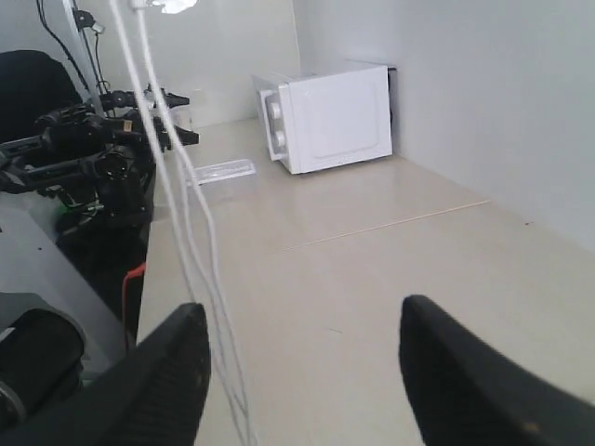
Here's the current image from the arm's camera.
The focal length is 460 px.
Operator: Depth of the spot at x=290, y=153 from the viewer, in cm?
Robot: ~122.9cm
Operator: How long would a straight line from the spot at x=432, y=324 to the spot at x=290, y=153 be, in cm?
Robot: ~114.4cm
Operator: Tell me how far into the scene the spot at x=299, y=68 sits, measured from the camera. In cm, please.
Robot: ~214.4cm
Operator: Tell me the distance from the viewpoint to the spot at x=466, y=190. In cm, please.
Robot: ~100.5cm
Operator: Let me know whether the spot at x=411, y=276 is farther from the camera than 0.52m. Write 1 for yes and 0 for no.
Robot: 1
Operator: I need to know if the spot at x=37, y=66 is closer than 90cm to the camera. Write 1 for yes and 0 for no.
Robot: 0
